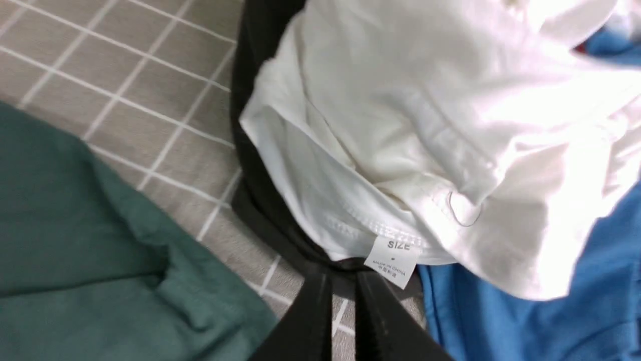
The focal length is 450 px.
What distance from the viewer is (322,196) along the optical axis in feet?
0.787

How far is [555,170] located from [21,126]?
298 mm

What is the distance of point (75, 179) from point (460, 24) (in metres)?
0.228

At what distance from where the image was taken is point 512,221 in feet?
0.690

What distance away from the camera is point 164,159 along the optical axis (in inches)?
11.15

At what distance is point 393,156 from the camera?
0.688ft

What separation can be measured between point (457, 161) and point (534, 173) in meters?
0.032

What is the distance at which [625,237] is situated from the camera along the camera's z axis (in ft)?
0.782

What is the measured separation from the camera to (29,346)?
200 mm

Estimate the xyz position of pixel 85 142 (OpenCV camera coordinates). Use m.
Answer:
(-0.151, -0.029, 0.281)

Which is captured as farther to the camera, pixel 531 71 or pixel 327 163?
pixel 327 163

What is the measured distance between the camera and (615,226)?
23.8 centimetres

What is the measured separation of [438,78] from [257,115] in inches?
3.60

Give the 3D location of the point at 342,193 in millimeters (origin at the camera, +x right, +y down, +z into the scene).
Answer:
(6, 2, 219)

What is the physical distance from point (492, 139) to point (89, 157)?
0.747 ft

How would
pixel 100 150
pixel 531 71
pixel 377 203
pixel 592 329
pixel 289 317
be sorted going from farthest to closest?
pixel 100 150, pixel 592 329, pixel 377 203, pixel 531 71, pixel 289 317

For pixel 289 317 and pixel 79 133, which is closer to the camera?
pixel 289 317

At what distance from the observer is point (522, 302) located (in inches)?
9.54

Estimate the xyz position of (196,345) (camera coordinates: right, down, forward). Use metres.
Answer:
(-0.067, 0.078, 0.227)

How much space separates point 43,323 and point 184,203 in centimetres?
9.5

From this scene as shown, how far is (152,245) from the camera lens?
25.1 cm

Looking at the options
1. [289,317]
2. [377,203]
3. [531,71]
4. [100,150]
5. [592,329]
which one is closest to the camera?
[289,317]
